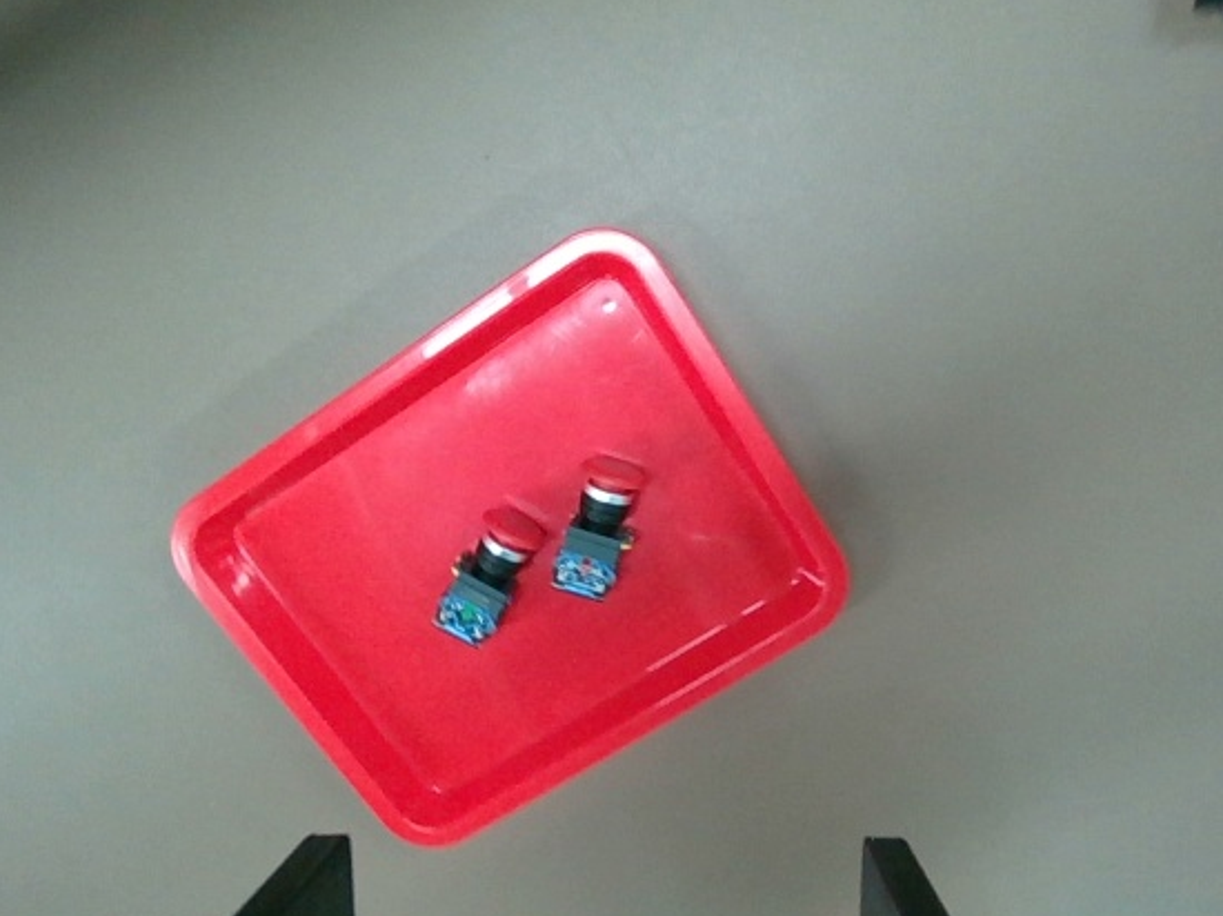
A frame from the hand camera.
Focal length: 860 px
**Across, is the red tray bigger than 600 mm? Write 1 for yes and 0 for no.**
0

